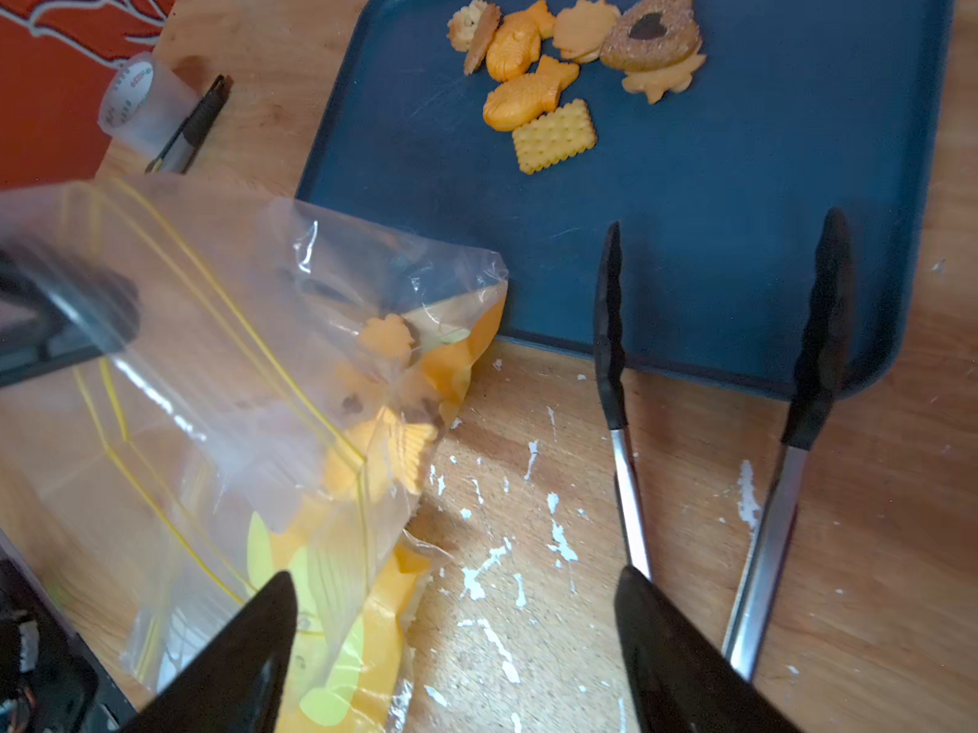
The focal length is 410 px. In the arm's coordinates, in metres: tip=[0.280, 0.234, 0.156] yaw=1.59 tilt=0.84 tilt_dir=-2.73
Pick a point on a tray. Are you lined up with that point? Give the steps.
Tray: at (799, 128)
Going straight down, the gripper lands at: (562, 536)
Offset right in the picture: about 0.137 m
Offset up in the picture: about 0.193 m
Picture right, in the arm's axes = (cos(yaw), sin(yaw)) = (cos(1.59), sin(1.59)) = (-0.019, 1.000)
Picture up, in the arm's axes = (-sin(yaw), cos(yaw)) = (-1.000, -0.019)
Move = offset right * picture right + offset up * picture up = 0.137 * (-0.019, 1.000) + 0.193 * (-1.000, -0.019) = (-0.196, 0.133) m
Goal = tip + move = (0.280, 0.234) + (-0.196, 0.133) = (0.084, 0.367) m
Distance to move = sqrt((-0.196)^2 + 0.133^2) = 0.237 m
Lined up (within 0.02 m)? 0.237 >= 0.02, so no
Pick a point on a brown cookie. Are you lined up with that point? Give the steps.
Brown cookie: at (652, 36)
Going straight down, the gripper lands at: (562, 536)
Offset right in the picture: about 0.072 m
Offset up in the picture: about 0.251 m
Picture right, in the arm's axes = (cos(yaw), sin(yaw)) = (cos(1.59), sin(1.59)) = (-0.019, 1.000)
Picture up, in the arm's axes = (-sin(yaw), cos(yaw)) = (-1.000, -0.019)
Move = offset right * picture right + offset up * picture up = 0.072 * (-0.019, 1.000) + 0.251 * (-1.000, -0.019) = (-0.252, 0.067) m
Goal = tip + move = (0.280, 0.234) + (-0.252, 0.067) = (0.028, 0.301) m
Distance to move = sqrt((-0.252)^2 + 0.067^2) = 0.261 m
Lined up (within 0.02 m)? 0.261 >= 0.02, so no
